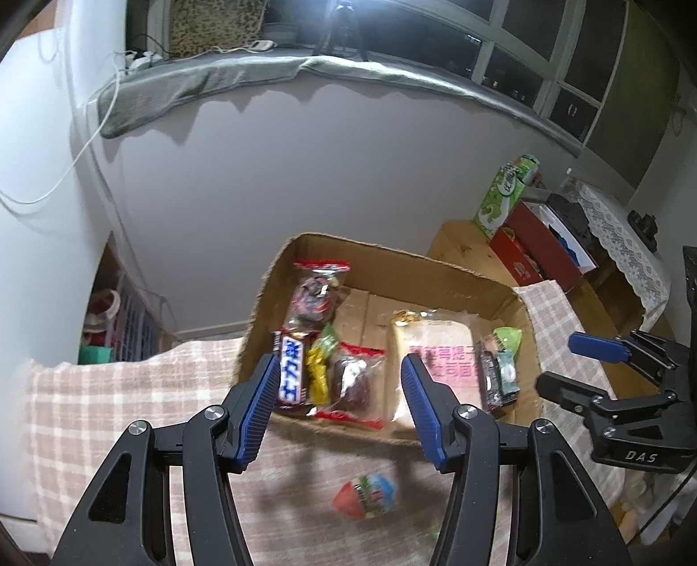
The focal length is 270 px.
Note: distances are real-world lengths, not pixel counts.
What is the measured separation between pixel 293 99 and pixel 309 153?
0.434 ft

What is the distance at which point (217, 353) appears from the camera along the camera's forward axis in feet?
0.767

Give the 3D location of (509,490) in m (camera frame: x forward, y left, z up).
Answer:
(0.181, -0.166, -0.209)

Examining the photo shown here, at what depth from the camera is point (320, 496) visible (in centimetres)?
17.1

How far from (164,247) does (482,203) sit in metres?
0.988

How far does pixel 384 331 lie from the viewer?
0.277 metres

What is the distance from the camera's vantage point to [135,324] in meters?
0.600

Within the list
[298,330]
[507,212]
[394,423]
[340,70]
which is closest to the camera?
[394,423]

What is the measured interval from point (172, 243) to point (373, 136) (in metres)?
0.550

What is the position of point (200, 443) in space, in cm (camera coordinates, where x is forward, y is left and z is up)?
(5.8, 4.1, -4.5)

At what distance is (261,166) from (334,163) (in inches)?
6.46

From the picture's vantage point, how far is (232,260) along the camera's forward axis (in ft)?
2.304

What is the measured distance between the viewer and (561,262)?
0.602m

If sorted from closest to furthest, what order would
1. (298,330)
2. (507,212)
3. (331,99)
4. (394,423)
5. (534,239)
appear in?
(394,423) < (298,330) < (331,99) < (534,239) < (507,212)

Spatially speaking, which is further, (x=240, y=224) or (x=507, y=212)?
(x=507, y=212)

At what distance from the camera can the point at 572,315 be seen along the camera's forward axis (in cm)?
34.8

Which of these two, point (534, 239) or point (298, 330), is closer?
point (298, 330)

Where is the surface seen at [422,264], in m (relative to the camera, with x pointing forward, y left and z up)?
(0.270, -0.075, 0.019)

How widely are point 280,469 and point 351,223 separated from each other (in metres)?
0.646

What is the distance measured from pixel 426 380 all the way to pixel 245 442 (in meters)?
0.069

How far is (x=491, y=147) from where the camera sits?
0.655 m

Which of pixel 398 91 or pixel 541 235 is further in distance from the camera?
pixel 541 235

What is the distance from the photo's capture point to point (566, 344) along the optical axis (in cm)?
31.1
